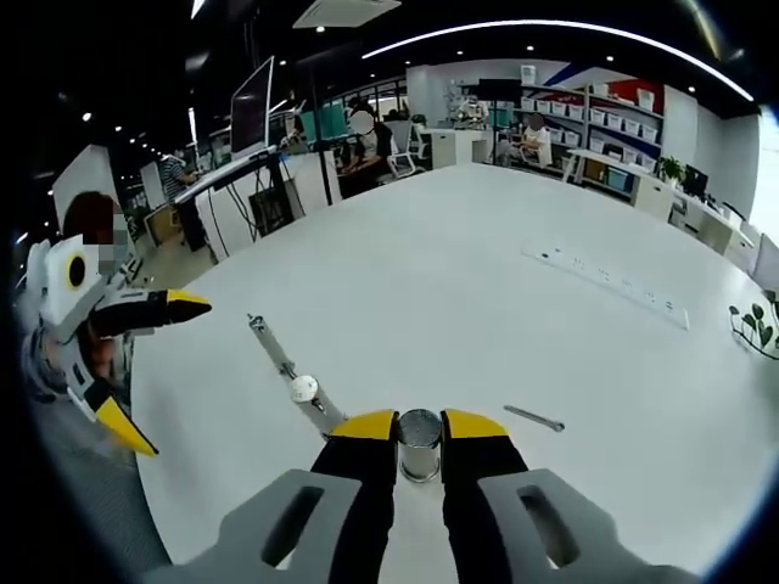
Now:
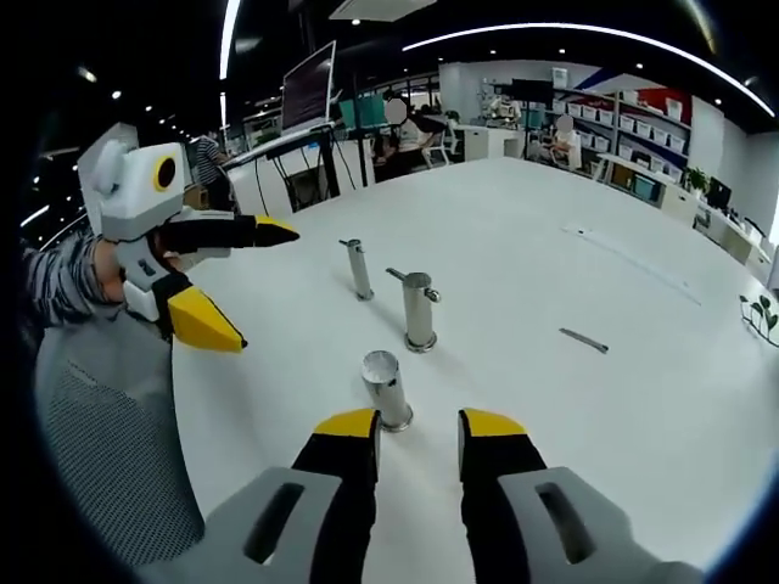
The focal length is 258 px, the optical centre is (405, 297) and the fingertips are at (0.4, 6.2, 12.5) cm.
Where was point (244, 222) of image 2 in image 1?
[155, 301]
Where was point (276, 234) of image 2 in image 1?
[189, 307]
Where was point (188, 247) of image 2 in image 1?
[117, 330]
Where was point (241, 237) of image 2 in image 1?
[158, 316]
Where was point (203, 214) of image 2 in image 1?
[123, 296]
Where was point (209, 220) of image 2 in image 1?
[127, 303]
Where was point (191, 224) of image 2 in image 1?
[113, 309]
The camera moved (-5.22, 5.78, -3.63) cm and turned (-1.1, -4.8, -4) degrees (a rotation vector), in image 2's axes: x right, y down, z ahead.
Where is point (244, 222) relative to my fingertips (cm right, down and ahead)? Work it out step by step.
In image 1: (155, 301)
Lens distortion: too large to triangulate
Depth by eye ≈ 19.6 cm
Right of the camera ≈ -14.8 cm
Down from the camera ≈ -6.9 cm
Offset = (right, down, depth) - fingertips = (-14.8, -6.9, 19.6) - (0.4, 6.2, 12.5) = (-15.2, -13.1, 7.1) cm
Between the fingers? no
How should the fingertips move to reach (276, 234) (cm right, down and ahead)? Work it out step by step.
In image 1: (189, 307)
Lens distortion: too large to triangulate
Depth by eye ≈ 21.9 cm
Right of the camera ≈ -12.2 cm
Down from the camera ≈ -6.0 cm
Offset = (right, down, depth) - fingertips = (-12.2, -6.0, 21.9) - (0.4, 6.2, 12.5) = (-12.6, -12.2, 9.4) cm
Between the fingers? no
